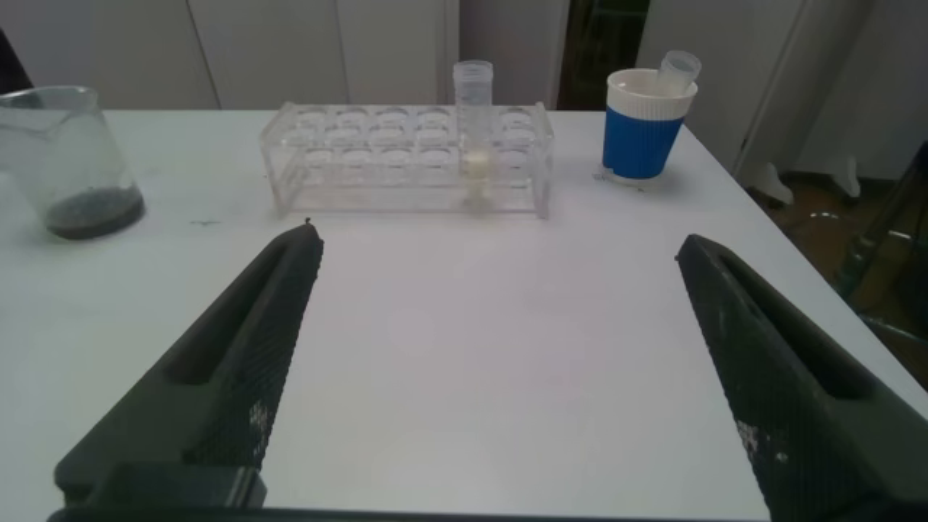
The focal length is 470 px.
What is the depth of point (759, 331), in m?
0.090
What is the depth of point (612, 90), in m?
0.418
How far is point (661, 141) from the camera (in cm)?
42.6
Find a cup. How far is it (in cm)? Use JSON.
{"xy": [645, 113], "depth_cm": 40.6}
